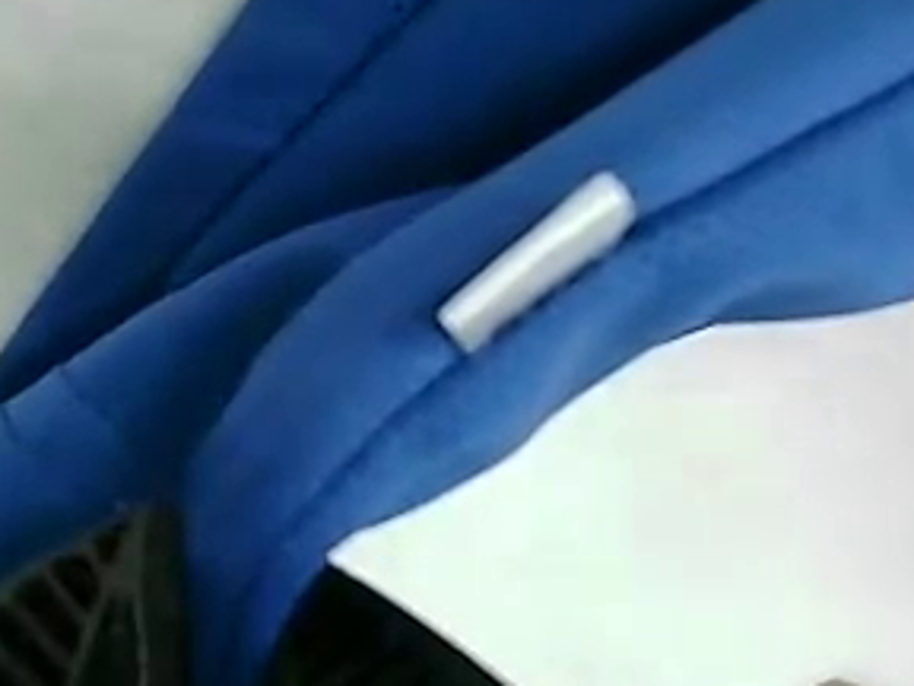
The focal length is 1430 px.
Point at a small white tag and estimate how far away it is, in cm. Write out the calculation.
Location: (598, 211)
Opposite edges: (452, 339), (626, 191)
Span in the image = sqrt((626 - 452)^2 + (339 - 191)^2) = 228 px
True span: about 1.9 cm
Depth = focal length * true span / span in the image = 1430 * 1.9 / 228 = 11.9 cm
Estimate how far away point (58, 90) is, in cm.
15.1
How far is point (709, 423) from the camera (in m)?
0.184
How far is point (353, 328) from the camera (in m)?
0.124
